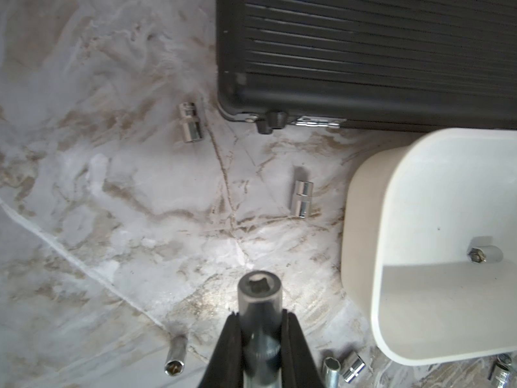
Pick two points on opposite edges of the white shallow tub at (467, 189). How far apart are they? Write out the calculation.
Physical span ≈ 16.6 cm
Edge pixels: (458, 128), (458, 359)
Span in pixels = 359 − 128 = 231 px
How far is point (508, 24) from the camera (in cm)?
14.0
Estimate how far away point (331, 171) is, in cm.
19.9
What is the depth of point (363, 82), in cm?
12.7
